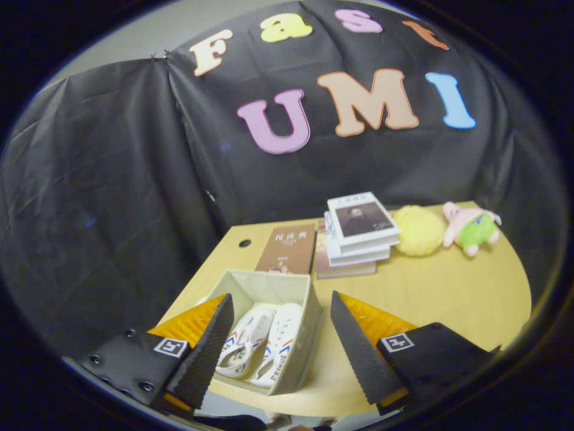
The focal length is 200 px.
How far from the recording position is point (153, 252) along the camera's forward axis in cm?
70.2

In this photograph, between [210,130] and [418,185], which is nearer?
[418,185]

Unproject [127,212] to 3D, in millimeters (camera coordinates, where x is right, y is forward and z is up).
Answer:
(-657, 611, 25)

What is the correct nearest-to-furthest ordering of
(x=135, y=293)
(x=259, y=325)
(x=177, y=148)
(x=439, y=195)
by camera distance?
(x=259, y=325) < (x=135, y=293) < (x=439, y=195) < (x=177, y=148)

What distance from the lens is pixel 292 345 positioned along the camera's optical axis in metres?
0.217

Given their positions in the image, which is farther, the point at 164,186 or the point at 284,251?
the point at 164,186

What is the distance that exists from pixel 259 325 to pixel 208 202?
2.741 ft

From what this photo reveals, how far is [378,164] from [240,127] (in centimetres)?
65.1

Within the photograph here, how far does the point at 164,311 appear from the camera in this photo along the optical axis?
666 mm

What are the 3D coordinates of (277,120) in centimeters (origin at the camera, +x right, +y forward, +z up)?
(-3.8, 76.5, 47.9)

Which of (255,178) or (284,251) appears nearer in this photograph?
(284,251)

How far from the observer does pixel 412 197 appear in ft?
2.499

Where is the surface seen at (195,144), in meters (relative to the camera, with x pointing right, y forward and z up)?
(-0.473, 0.888, 0.431)

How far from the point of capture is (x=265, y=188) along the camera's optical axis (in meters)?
0.963

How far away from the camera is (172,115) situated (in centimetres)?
75.5

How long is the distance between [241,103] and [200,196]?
1.865 ft

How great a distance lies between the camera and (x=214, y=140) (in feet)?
2.909

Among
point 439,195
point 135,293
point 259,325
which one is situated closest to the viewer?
point 259,325

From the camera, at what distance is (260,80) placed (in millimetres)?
665

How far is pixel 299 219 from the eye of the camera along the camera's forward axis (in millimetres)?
1002

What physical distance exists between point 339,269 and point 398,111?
719 mm

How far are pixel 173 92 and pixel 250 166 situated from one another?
696 millimetres

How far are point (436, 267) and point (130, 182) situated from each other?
45.49 inches
